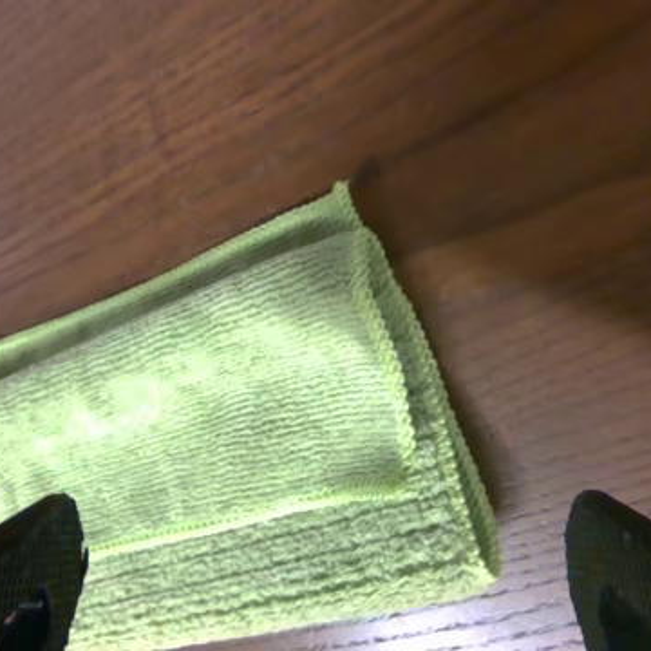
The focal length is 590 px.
What distance along the pointing axis separates the jaws from the cloth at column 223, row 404?
(a) 15.7 cm
(b) 7.4 cm
(c) 33.3 cm
=> b
How far is the cloth laterally from where the fingertips are?
(a) 2.8 cm right
(b) 2.8 cm left
=> b
